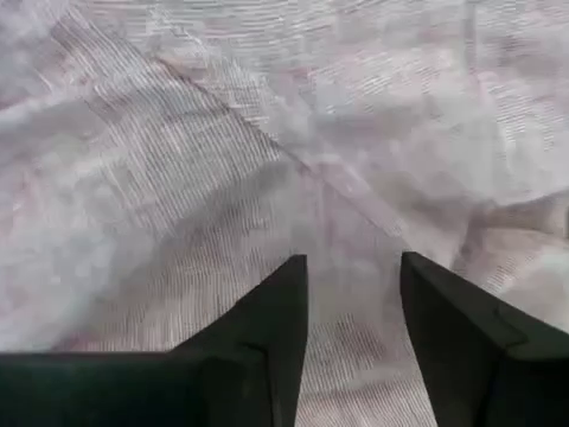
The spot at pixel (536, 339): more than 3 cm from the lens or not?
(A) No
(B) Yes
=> (B) Yes
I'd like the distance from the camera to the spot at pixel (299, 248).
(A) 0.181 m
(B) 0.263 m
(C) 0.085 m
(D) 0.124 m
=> (D) 0.124 m
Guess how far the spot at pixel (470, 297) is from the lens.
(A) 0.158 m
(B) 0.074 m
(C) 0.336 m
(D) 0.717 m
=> (B) 0.074 m
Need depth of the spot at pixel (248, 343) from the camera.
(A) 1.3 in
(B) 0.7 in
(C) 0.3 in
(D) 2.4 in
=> (D) 2.4 in
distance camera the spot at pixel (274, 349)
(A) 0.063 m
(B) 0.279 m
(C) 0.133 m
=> (A) 0.063 m
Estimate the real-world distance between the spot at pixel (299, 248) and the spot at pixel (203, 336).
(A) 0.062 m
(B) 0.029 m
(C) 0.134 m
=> (A) 0.062 m
